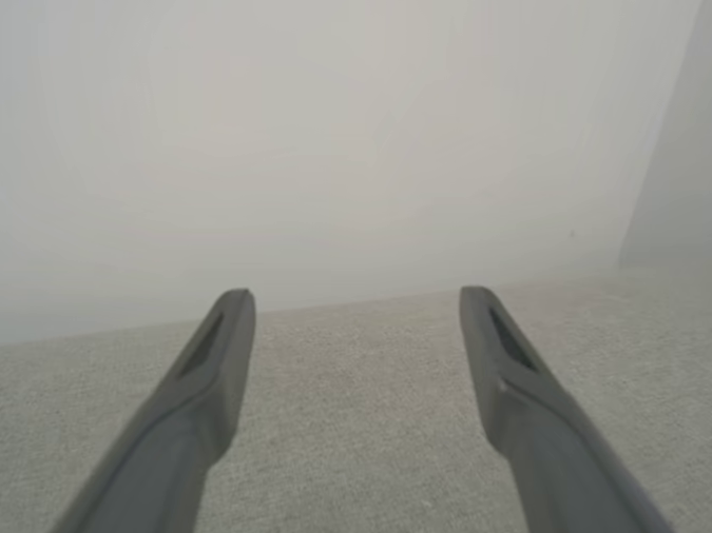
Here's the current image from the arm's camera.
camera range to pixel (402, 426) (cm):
26.5
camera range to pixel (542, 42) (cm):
55.3
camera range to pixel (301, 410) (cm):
27.3
